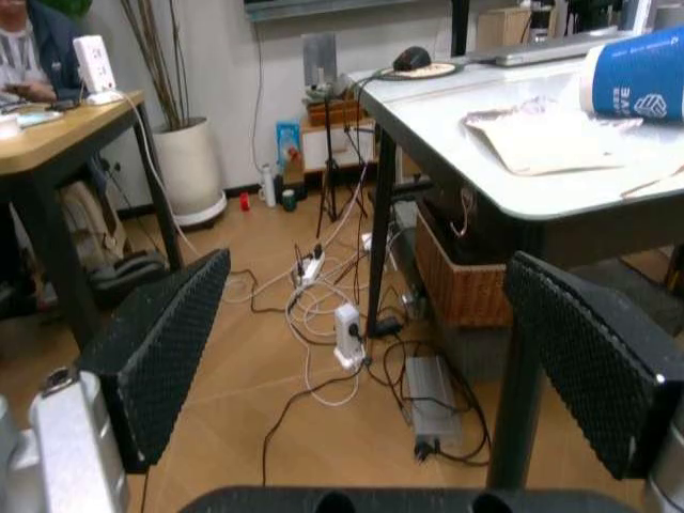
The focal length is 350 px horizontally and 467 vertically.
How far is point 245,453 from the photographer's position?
1.058 meters

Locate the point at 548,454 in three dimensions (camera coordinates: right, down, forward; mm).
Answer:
(588, 421, 971)

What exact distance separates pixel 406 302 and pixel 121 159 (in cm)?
215.1

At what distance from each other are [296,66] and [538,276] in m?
2.544

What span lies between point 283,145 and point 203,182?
565 mm

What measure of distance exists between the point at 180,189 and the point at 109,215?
1.300ft

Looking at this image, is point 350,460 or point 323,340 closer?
point 350,460

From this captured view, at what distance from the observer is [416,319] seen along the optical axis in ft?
4.683

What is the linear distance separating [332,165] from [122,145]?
150.9cm

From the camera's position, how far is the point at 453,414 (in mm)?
1041

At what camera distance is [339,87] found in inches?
87.76

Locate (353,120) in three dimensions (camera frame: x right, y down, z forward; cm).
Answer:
(8.3, -67.1, 228.1)

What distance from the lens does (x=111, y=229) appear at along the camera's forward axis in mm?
1970

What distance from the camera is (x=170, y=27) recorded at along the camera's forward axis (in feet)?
7.148

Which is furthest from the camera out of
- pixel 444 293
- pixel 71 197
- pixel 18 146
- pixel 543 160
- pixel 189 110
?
pixel 189 110

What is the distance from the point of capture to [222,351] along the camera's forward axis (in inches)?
55.34

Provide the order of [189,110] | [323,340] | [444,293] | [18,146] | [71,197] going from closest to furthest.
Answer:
[18,146] → [444,293] → [323,340] → [71,197] → [189,110]

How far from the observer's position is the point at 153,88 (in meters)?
2.327

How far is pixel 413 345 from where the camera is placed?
131.9cm

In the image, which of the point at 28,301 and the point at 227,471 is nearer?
the point at 227,471

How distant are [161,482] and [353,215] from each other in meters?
1.499

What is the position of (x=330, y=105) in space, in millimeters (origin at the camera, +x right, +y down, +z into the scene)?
(-63, -729, 2230)

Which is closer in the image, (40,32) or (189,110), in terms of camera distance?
(40,32)
